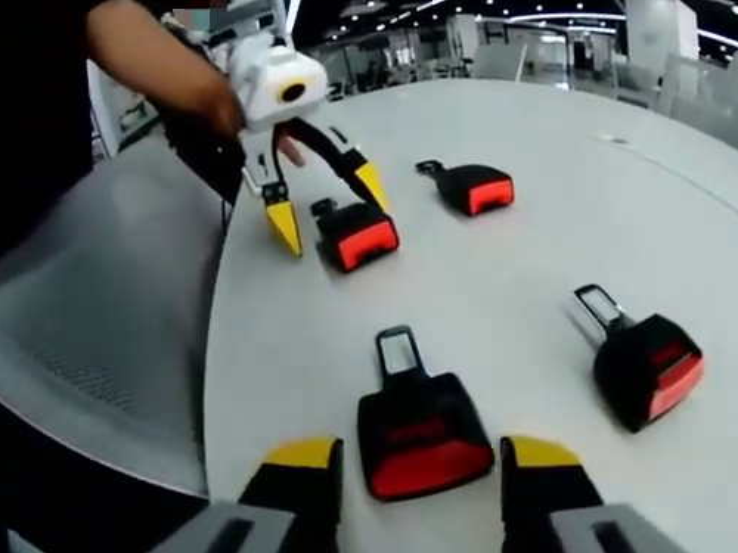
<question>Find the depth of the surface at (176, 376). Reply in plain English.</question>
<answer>In this image, the depth of the surface at (176, 376) is roughly 19.6 cm.</answer>
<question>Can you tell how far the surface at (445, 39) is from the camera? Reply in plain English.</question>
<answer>From the lens, the surface at (445, 39) is about 478.2 cm away.</answer>
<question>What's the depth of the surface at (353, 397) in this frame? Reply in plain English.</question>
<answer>The z-distance from the camera to the surface at (353, 397) is 15.3 cm.</answer>
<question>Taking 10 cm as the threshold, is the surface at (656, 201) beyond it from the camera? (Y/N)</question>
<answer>Y</answer>
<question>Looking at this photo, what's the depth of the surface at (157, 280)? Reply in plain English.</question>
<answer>The camera sees the surface at (157, 280) at a depth of 24.4 cm.</answer>
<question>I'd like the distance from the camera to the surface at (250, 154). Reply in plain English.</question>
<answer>As far as I can tell, the surface at (250, 154) is 26.1 cm from the camera.</answer>
